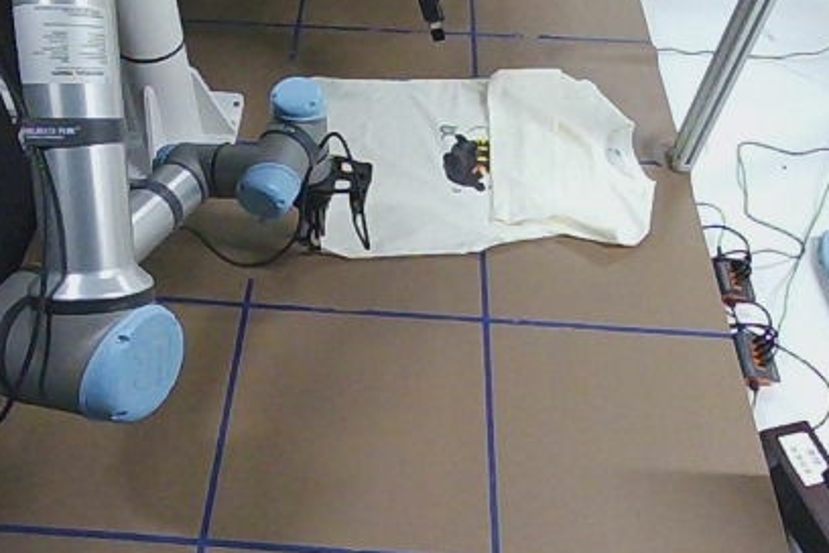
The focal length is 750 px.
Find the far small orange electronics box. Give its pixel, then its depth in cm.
(732, 273), 138.2 cm
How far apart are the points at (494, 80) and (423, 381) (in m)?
0.740
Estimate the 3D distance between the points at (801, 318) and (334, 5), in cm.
120.0
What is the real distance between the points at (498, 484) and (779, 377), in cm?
59.2
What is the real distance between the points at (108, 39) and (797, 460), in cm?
110.5
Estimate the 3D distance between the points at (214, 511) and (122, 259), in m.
0.473
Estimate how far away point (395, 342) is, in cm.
121.4
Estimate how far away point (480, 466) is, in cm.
108.8
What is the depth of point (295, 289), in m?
1.270
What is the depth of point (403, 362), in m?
1.188
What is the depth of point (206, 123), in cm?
144.6
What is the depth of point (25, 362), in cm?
70.7
